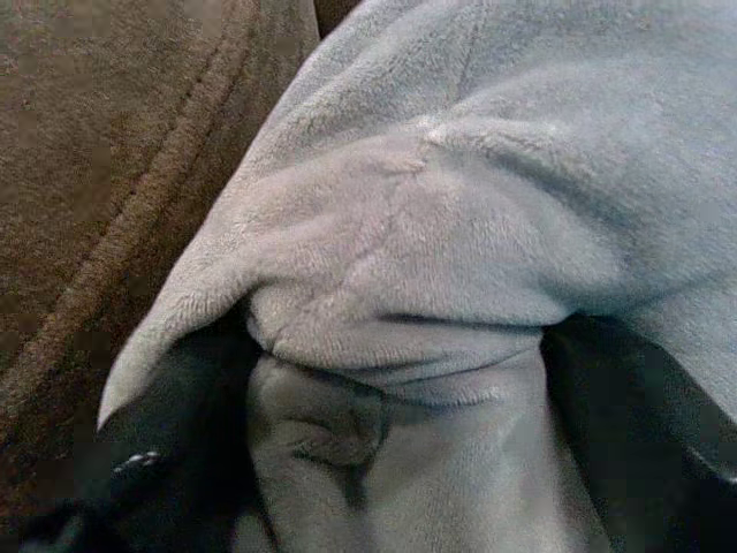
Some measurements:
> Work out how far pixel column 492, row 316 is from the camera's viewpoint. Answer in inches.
Approximately 2.9 in
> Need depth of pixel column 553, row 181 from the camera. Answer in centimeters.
Approximately 7.1 cm
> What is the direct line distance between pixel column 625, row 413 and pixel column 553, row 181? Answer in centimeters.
Approximately 3.6 cm
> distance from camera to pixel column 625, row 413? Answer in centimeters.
Approximately 7.0 cm
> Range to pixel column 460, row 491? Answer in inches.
Approximately 3.2 in
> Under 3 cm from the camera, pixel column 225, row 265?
Nope
